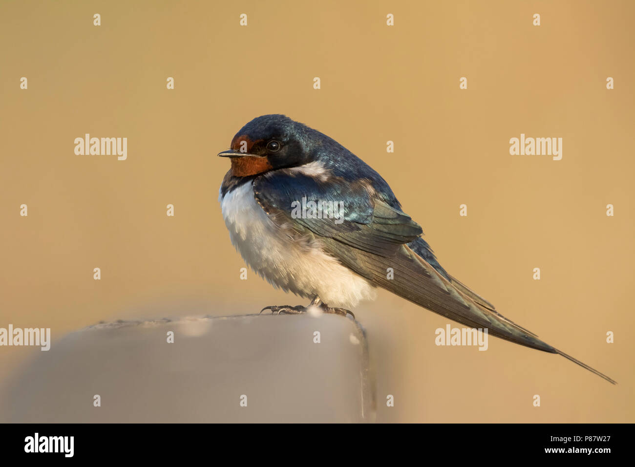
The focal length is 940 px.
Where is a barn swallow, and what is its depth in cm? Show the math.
Position in the image: (339, 229)
Opposite edges: (222, 153), (612, 382)
Apparent size = √((612 − 222)² + (382 − 153)²) = 452 px
Actual size ≈ 16.0 cm
Depth = focal length × actual size ÷ apparent size = 940 × 16.0 ÷ 452 = 33.3 cm
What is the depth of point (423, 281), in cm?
32.4
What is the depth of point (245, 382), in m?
0.249
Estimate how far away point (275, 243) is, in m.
0.328
